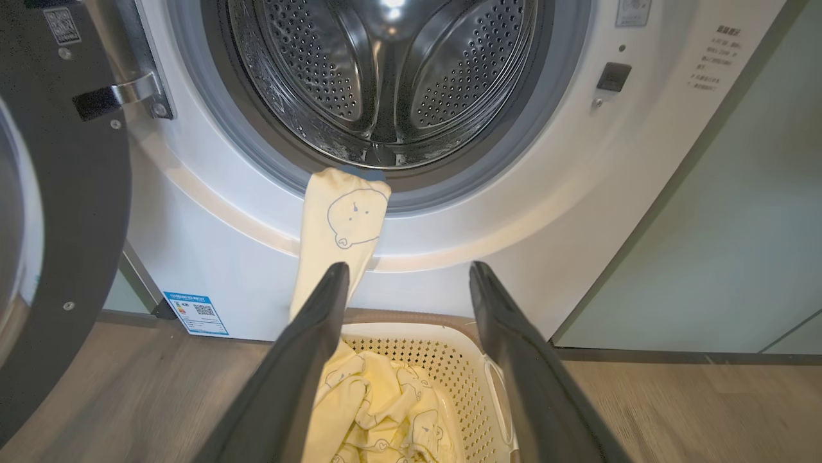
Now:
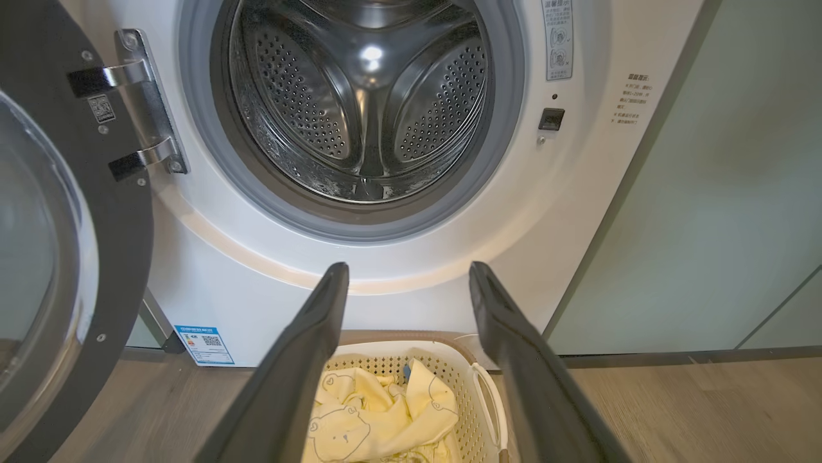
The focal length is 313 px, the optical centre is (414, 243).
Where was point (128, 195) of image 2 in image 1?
[98, 139]
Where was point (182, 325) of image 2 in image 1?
[172, 292]
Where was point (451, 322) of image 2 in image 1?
[464, 305]
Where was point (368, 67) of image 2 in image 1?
[389, 15]
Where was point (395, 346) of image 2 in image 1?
[402, 328]
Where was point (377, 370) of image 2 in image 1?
[380, 352]
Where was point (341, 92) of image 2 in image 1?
[357, 44]
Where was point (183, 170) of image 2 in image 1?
[169, 114]
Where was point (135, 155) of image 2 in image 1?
[108, 91]
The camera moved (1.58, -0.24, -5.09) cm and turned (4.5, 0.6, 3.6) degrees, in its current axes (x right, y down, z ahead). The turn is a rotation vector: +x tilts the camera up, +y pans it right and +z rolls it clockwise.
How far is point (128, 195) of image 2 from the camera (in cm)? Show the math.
Same point in image 1: (98, 139)
Lens distortion: too large to triangulate
Depth ≈ 29.3 cm
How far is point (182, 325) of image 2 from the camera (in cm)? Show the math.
Same point in image 1: (172, 292)
Lens distortion: too large to triangulate
Depth ≈ 49.5 cm
